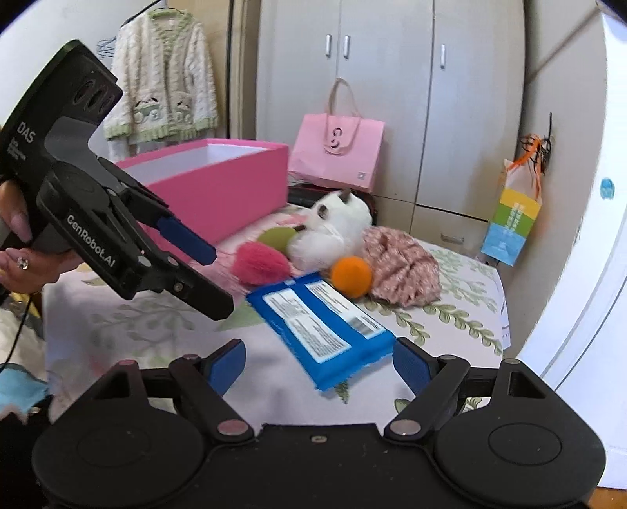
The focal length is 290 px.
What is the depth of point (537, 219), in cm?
55.6
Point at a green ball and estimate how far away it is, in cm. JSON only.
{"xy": [277, 237], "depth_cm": 33.4}
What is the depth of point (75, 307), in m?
0.240
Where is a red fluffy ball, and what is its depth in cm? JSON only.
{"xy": [258, 264], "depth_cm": 28.1}
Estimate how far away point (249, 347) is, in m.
0.231
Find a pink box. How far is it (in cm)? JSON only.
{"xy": [218, 186], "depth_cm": 34.0}
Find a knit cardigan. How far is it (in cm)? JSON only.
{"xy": [164, 73], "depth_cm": 90.7}
